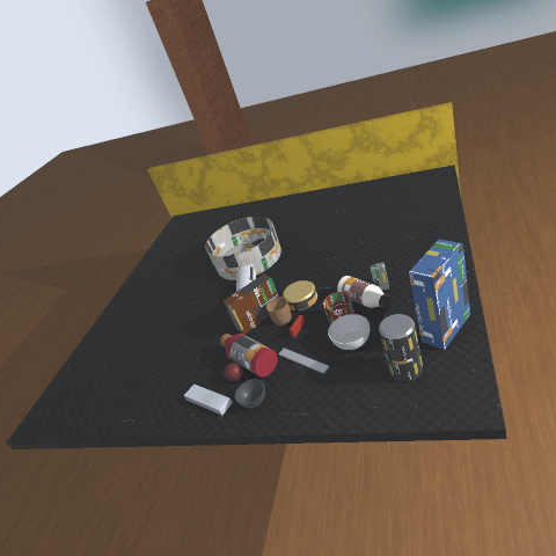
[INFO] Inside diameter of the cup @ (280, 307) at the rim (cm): 5.0
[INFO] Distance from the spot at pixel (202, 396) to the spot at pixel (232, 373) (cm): 8.0
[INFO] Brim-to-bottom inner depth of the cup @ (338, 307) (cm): 5.1
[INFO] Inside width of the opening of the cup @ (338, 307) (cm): 6.1
